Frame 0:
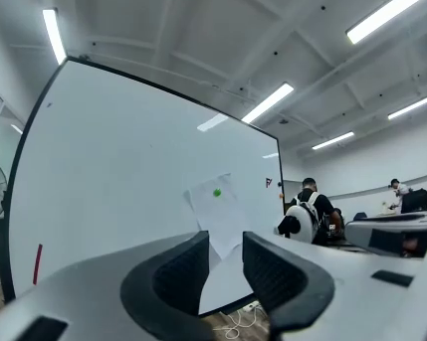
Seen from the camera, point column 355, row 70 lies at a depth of 1.72 meters.
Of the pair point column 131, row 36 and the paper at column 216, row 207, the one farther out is point column 131, row 36.
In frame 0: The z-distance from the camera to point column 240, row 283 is 0.58 meters.
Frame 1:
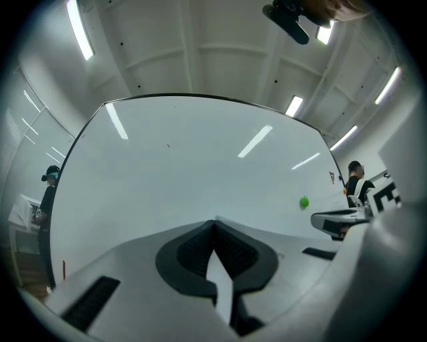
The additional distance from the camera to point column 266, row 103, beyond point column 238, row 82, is 0.30 meters.
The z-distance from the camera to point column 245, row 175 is 0.22 meters.
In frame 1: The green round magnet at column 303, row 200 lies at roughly 0.21 meters from the camera.
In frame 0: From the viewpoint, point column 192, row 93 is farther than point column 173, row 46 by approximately 1.20 meters.
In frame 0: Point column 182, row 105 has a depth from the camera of 0.62 meters.
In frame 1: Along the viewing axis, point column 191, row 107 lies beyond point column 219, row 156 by 0.07 meters.
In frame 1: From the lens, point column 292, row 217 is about 0.19 meters away.
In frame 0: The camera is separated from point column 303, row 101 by 3.04 meters.
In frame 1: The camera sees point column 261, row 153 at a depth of 0.25 meters.
